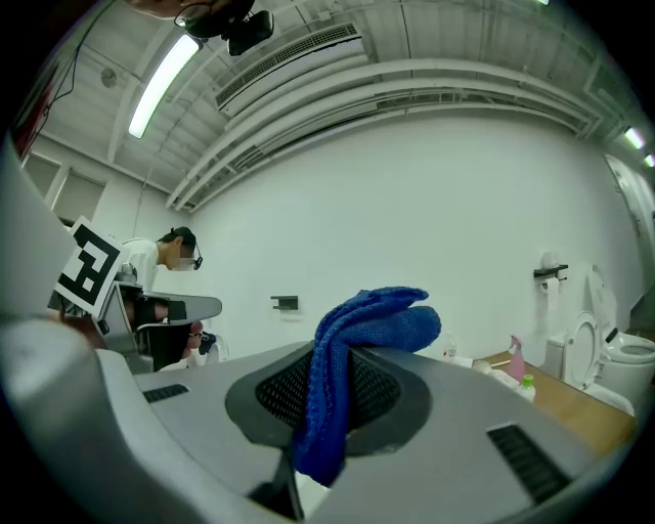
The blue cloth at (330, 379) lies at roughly 85 mm from the camera.
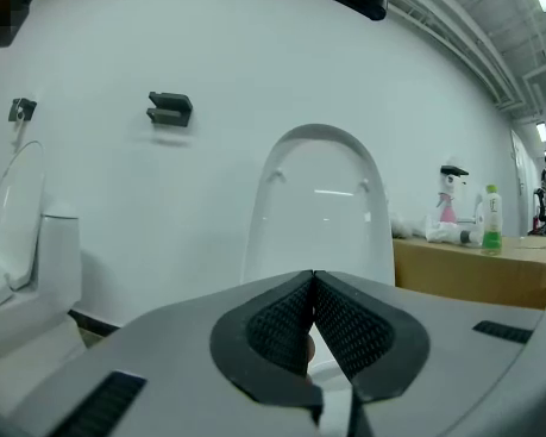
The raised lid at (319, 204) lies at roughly 489 mm from the camera.
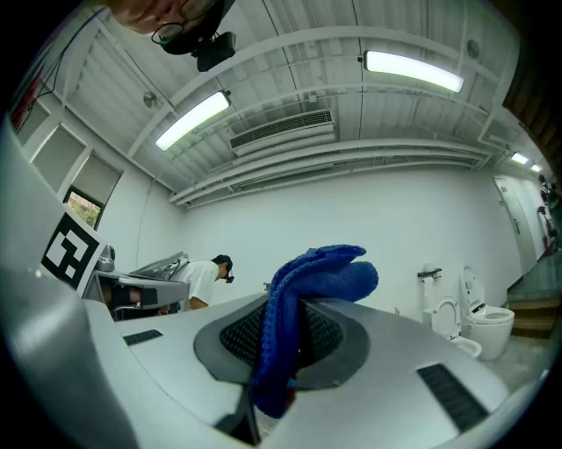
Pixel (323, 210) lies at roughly 1798 mm from the camera.
